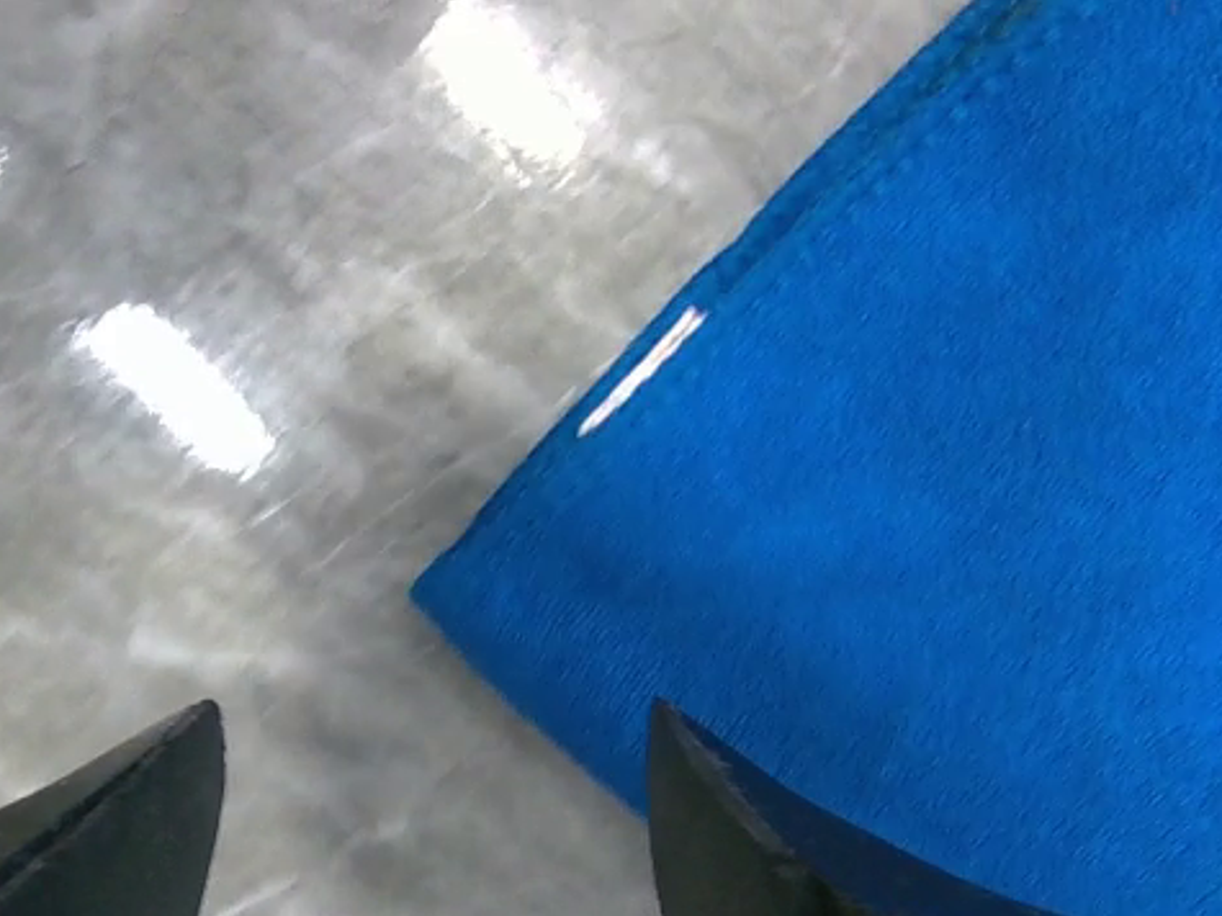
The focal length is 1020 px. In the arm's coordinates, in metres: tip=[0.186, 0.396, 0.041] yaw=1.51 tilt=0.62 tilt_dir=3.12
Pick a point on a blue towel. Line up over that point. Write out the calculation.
Blue towel: at (904, 508)
Where the gripper would land: (439, 672)
Error right in the image: about 0.073 m
Error up in the image: about 0.031 m
Image right, in the arm's axes = (cos(yaw), sin(yaw)) = (cos(1.51), sin(1.51)) = (0.061, 0.998)
Image up, in the arm's axes = (-sin(yaw), cos(yaw)) = (-0.998, 0.061)
Move = error right * image right + error up * image up = 0.073 * (0.061, 0.998) + 0.031 * (-0.998, 0.061) = (-0.026, 0.075) m
Target = tip + move = (0.186, 0.396) + (-0.026, 0.075) = (0.160, 0.471) m
Length of the move = sqrt((-0.026)^2 + 0.075^2) = 0.079 m
Lined up before the move (within 0.02 m)? 0.079 >= 0.02, so no
